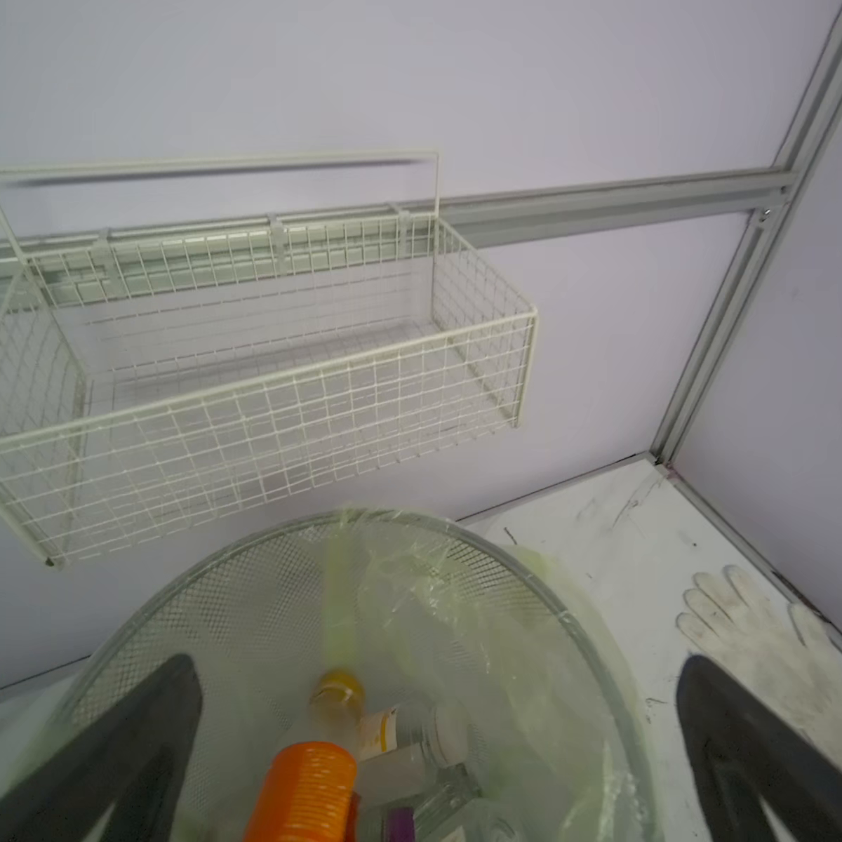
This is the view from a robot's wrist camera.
**Question:** fingertips to the orange bottle, full move in tool frame pls
**Answer:** 78mm to the left / 187mm down / 78mm forward

